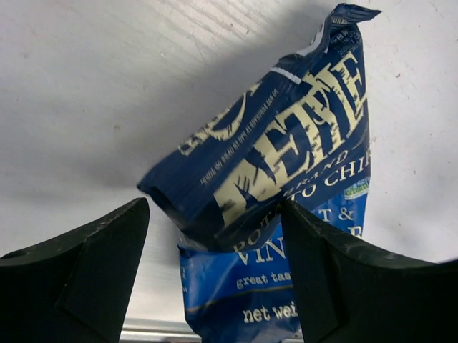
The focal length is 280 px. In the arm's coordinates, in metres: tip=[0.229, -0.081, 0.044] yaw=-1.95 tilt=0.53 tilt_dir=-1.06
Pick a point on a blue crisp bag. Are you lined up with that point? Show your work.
Blue crisp bag: pixel (278, 164)
Going straight down, the gripper lands at: (213, 205)
Offset right in the picture: about 0.017 m
Offset up in the picture: about 0.036 m
Picture right, in the arm's axes = (cos(yaw), sin(yaw)) = (cos(-1.95), sin(-1.95)) = (-0.370, -0.929)
Picture up, in the arm's axes = (-sin(yaw), cos(yaw)) = (0.929, -0.370)
Move = offset right * picture right + offset up * picture up = 0.017 * (-0.370, -0.929) + 0.036 * (0.929, -0.370) = (0.027, -0.029) m
New position = tip + move = (0.229, -0.081) + (0.027, -0.029) = (0.256, -0.110) m
Length of the move = sqrt(0.027^2 + (-0.029)^2) = 0.040 m
Lined up (within 0.02 m)? 0.040 >= 0.02, so no
